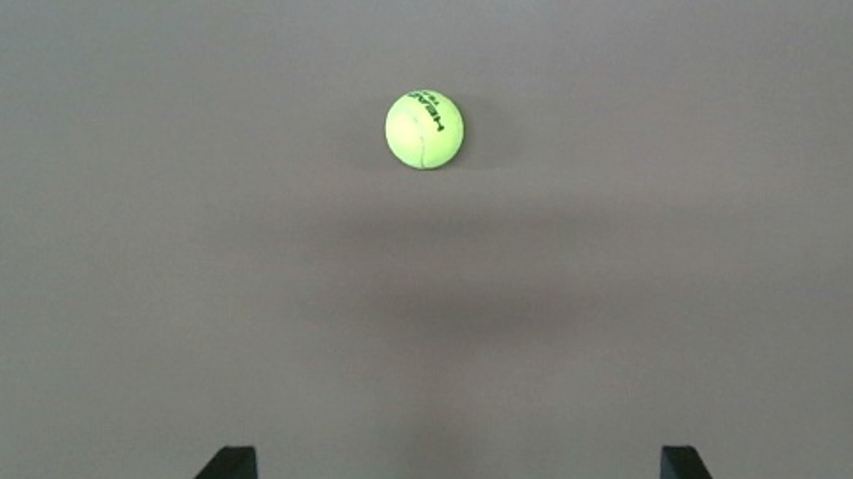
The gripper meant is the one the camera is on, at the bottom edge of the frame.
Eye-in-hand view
Measured against the claw, the ball lies left.
Along the tool axis, the ball sits beyond the tool tip by 16.0 inches.
In tool coordinates, the vertical delta from the gripper's pointing axis to the ball is 3.6 inches up.
